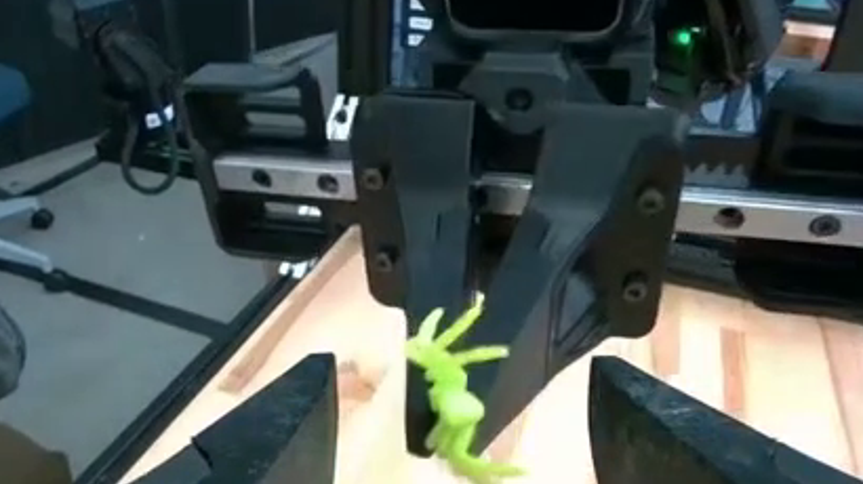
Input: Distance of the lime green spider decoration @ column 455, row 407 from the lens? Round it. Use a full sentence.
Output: The lime green spider decoration @ column 455, row 407 appears at a camera distance of 11 centimeters.
